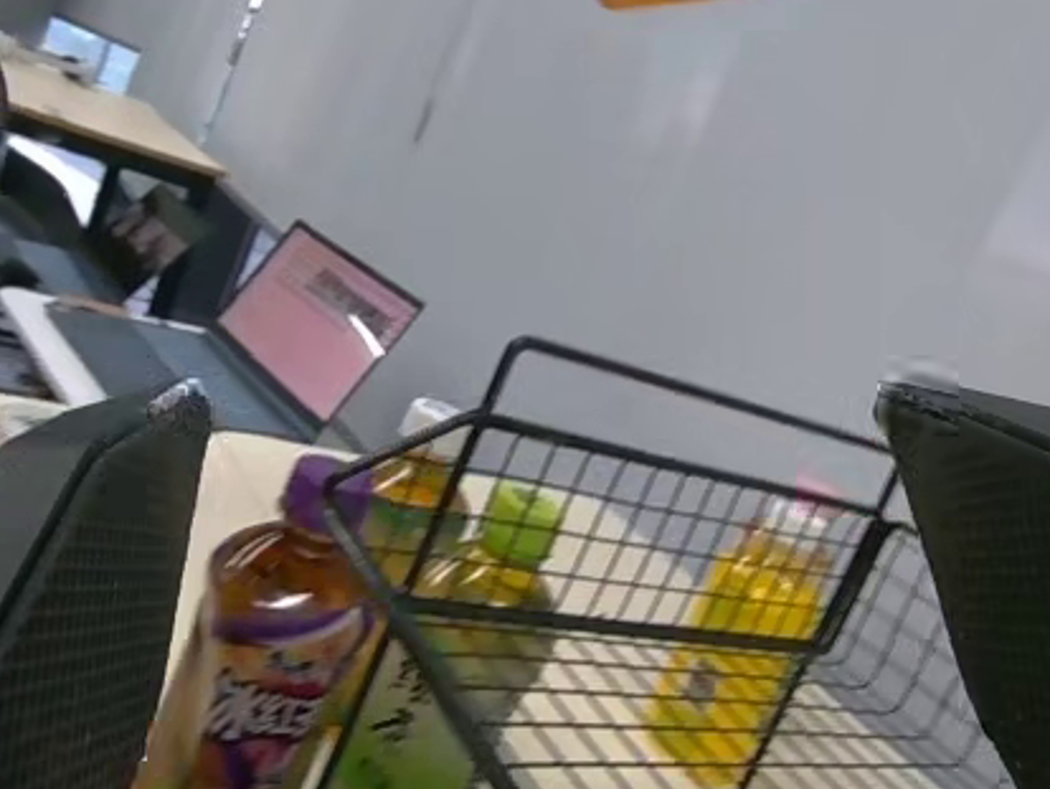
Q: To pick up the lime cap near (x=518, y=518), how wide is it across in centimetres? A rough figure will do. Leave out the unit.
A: 3
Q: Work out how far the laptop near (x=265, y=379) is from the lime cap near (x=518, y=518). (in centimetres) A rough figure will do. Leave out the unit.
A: 92
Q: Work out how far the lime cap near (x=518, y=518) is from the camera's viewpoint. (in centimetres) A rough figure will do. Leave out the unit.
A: 37
